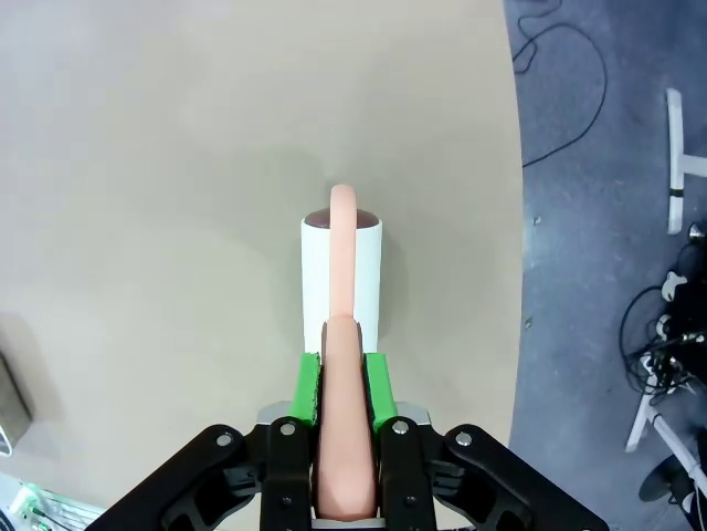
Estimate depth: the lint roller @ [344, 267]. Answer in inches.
roughly 6.4 in
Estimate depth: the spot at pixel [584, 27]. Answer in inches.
roughly 33.7 in
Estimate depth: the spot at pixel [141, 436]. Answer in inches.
roughly 13.0 in
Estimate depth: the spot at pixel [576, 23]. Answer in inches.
roughly 33.7 in
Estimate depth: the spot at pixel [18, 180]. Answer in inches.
roughly 10.1 in
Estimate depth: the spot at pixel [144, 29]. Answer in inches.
roughly 8.7 in
